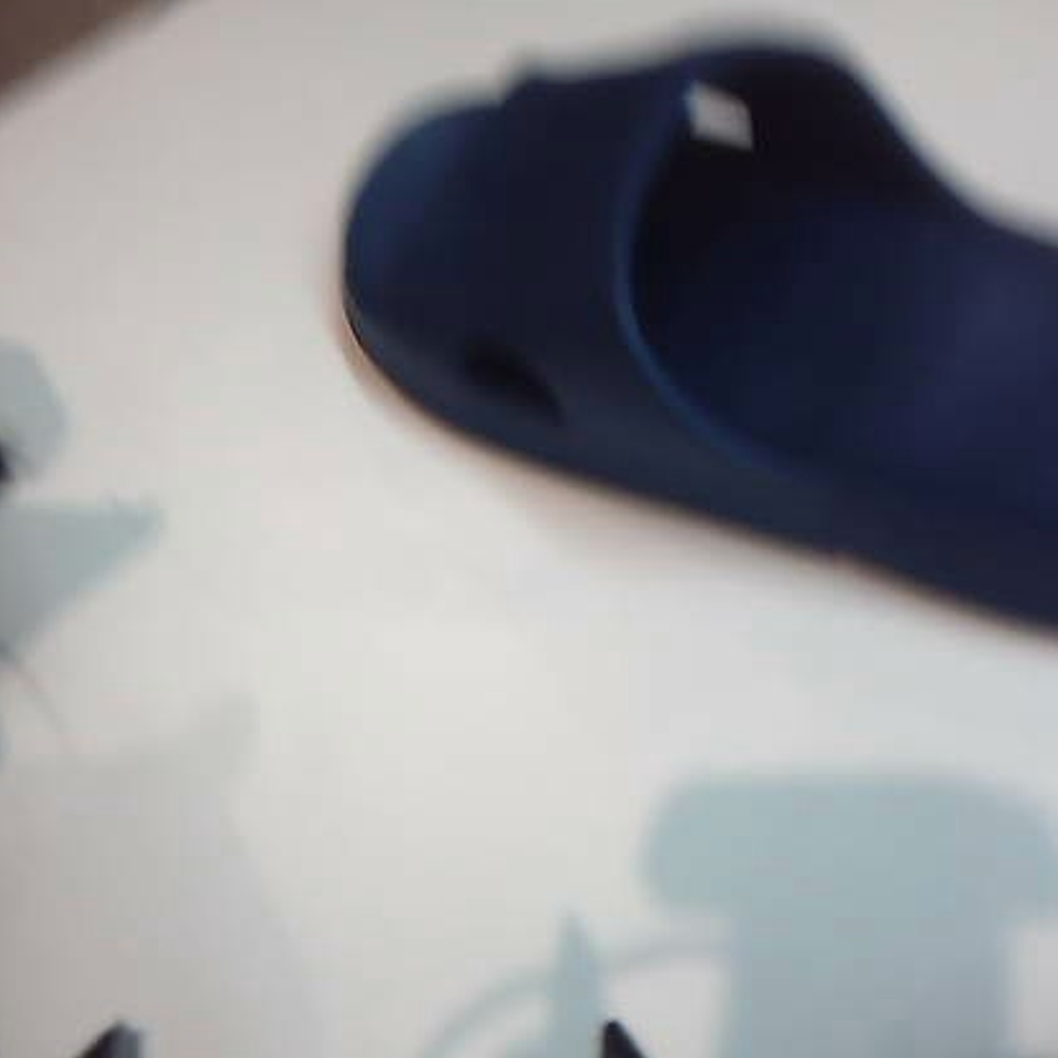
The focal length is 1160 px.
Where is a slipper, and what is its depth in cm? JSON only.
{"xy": [688, 282], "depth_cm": 30.8}
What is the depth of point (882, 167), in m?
0.299
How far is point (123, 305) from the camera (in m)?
0.421
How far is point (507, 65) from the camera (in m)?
0.415
